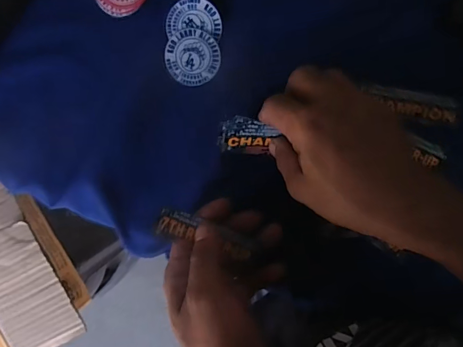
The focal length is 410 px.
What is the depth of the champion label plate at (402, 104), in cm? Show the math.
Edge pixels: (358, 87), (457, 104)
True size: about 8.3 cm
Apparent size = sqrt((457 - 358)^2 + (104 - 87)^2) = 100 px
Distance = focal length * true size / apparent size = 410 * 8.3 / 100 = 34.0 cm
